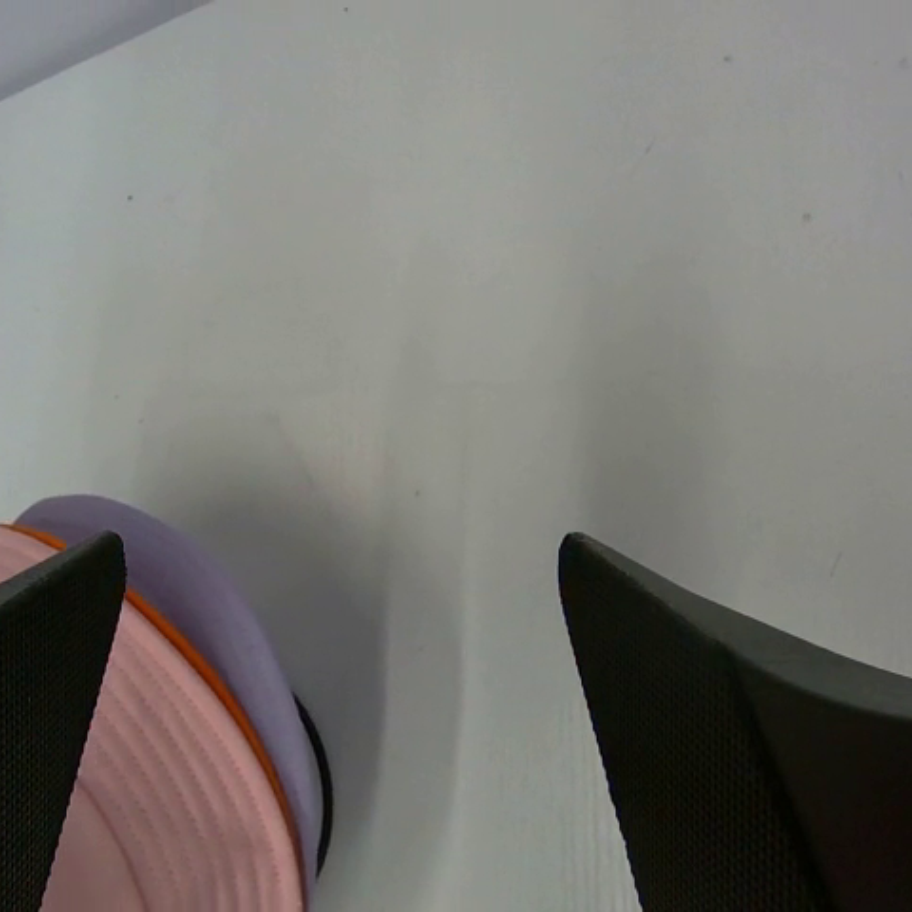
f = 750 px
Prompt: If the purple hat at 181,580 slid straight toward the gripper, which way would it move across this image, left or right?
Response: right

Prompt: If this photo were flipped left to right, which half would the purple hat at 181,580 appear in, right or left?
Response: right

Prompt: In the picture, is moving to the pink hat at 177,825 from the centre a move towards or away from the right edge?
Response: away from

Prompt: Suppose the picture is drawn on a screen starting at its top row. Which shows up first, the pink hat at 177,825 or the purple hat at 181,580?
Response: the purple hat

